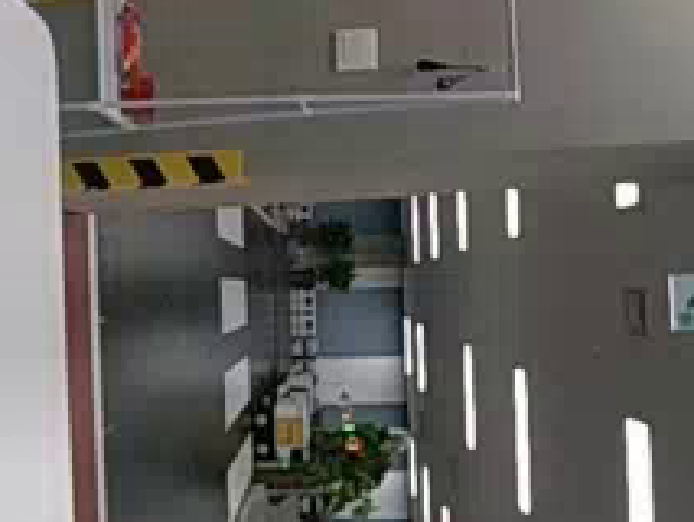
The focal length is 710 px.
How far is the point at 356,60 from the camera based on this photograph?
2195mm

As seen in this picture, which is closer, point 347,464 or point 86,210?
point 86,210

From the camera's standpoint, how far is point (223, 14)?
7.261 feet

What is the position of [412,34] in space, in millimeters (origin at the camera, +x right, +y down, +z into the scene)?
(184, -683, 2217)

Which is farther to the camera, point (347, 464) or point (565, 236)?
point (347, 464)

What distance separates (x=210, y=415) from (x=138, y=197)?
12.635 feet

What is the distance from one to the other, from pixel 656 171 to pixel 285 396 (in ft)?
23.905

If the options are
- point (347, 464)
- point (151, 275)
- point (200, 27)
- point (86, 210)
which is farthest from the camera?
point (347, 464)

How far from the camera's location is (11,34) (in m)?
0.559

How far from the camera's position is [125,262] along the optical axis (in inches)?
141.76

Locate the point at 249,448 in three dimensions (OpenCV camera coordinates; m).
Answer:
(-1.187, 2.263, 8.406)

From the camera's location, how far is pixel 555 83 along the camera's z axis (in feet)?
7.242

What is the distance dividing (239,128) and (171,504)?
3056 mm

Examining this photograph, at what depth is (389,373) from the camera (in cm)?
1115.2

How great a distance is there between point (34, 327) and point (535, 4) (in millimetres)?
1997

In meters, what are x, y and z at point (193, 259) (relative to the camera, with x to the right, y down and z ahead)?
(-1.218, -0.013, 5.490)

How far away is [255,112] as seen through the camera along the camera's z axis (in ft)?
7.135

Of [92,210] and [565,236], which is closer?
[92,210]

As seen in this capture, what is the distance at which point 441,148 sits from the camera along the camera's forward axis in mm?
2195

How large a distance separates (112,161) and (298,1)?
0.766 m

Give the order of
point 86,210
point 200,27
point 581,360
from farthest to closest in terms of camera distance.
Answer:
point 581,360 > point 86,210 > point 200,27

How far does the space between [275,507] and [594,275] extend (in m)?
5.942

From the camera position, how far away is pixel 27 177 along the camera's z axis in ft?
1.905
